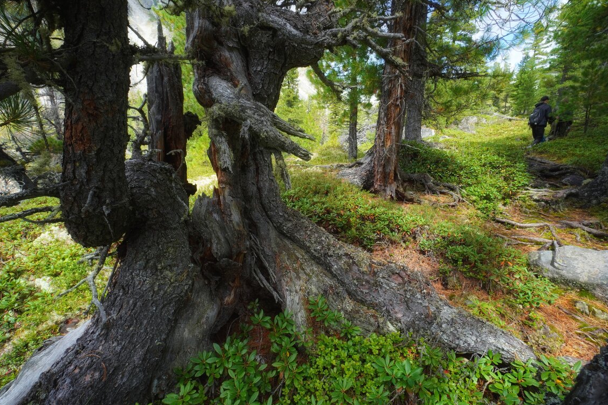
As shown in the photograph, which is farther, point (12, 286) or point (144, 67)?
point (12, 286)

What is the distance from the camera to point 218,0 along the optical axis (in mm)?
2417

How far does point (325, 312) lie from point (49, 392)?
2.37 metres

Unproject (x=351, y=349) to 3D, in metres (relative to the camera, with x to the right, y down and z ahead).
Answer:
(0.48, 1.49, 2.41)

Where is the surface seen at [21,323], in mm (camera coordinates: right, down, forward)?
(-4050, 1738, 3449)

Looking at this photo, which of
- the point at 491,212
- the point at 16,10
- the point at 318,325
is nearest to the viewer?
the point at 16,10

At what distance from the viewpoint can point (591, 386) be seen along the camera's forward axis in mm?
1257

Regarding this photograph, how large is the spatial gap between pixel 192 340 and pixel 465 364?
273 cm

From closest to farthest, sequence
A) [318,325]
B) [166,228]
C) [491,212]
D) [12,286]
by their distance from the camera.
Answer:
[166,228] < [318,325] < [12,286] < [491,212]

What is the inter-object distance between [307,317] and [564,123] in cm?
1487

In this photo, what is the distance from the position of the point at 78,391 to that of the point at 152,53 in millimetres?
2551

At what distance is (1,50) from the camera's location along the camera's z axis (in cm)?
105

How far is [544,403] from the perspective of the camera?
192cm

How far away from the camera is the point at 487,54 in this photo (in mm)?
5389

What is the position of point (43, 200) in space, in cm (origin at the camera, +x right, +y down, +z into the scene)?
(-770, -5, 713)

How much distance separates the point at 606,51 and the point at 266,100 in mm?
11001

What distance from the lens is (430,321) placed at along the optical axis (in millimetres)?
2727

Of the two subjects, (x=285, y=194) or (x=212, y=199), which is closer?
(x=212, y=199)

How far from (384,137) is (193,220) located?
4703 millimetres

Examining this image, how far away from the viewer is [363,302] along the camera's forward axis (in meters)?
2.96

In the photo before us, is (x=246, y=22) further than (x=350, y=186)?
No

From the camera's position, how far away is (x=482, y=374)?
2.27m

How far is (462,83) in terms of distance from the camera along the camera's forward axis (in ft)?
21.4
